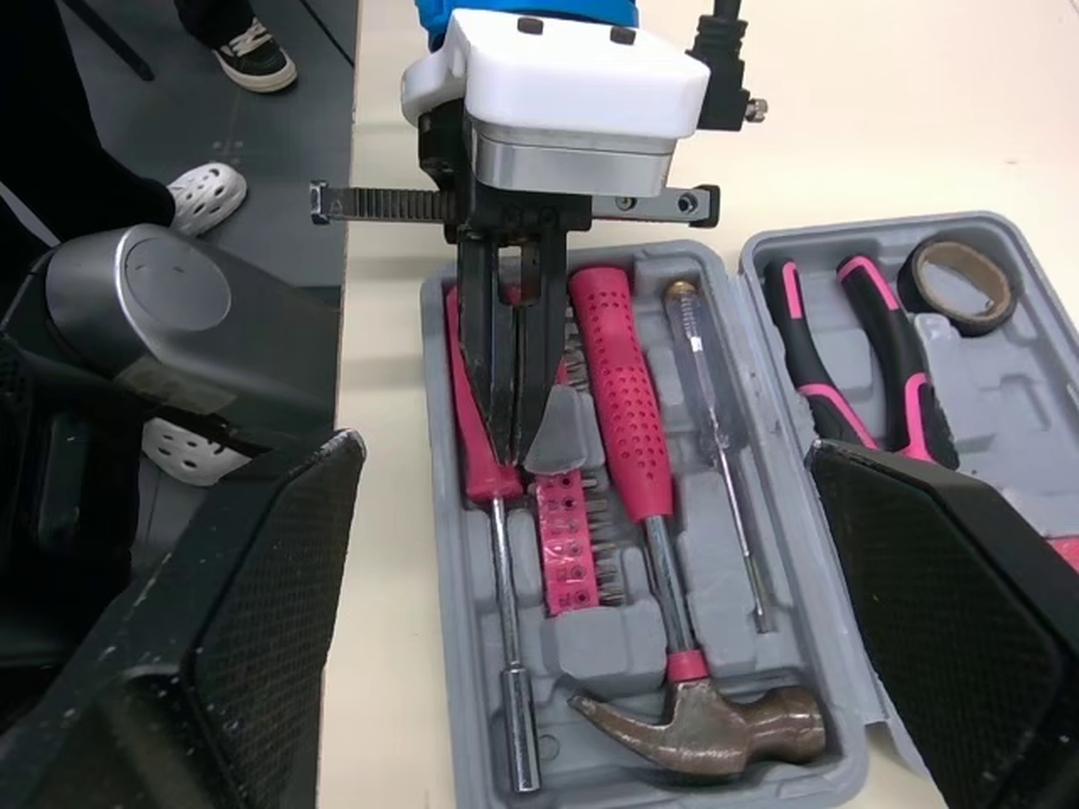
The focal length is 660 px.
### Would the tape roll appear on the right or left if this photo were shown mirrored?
left

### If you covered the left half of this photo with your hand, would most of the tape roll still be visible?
yes

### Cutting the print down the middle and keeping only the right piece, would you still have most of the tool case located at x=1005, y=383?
yes

